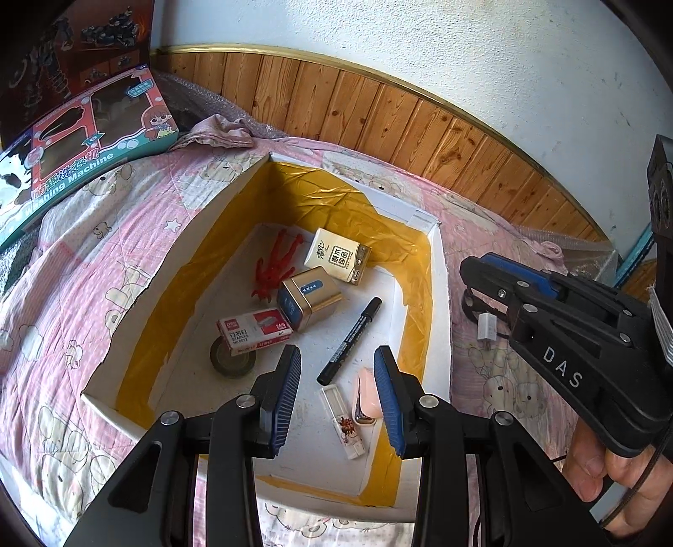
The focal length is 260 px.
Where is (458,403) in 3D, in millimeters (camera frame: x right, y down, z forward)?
(159, 153, 283)

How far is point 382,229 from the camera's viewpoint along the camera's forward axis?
1.070 feet

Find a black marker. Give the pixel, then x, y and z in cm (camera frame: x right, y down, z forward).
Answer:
[351,341], at (1.8, 6.4, 29.0)

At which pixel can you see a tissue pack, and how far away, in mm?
[337,255], 327 mm

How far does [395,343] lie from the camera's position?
1.019ft

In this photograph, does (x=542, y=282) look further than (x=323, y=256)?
No

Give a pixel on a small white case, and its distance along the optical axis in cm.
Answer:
(343,417), 24.1 cm

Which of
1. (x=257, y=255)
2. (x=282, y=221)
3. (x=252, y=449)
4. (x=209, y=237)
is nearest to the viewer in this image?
(x=252, y=449)

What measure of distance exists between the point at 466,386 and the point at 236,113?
714 mm

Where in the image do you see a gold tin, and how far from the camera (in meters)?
(309, 299), 0.262 meters

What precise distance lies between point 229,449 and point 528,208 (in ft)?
2.828

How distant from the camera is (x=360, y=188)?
28.8 centimetres

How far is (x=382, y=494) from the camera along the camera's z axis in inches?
6.31

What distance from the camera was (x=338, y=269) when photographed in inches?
12.92

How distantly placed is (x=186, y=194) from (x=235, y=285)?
0.714 feet

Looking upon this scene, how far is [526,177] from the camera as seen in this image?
52.6 cm

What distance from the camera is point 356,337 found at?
0.964 ft

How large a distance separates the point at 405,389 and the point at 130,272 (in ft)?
1.133

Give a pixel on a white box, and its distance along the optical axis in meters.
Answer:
(442, 295), 0.227 meters

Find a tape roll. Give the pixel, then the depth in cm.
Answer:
[231, 362], 23.6 cm

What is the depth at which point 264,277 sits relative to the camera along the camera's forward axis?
0.302 m

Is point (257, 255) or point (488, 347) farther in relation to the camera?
point (488, 347)

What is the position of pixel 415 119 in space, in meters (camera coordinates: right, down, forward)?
(0.185, -0.384, 0.490)
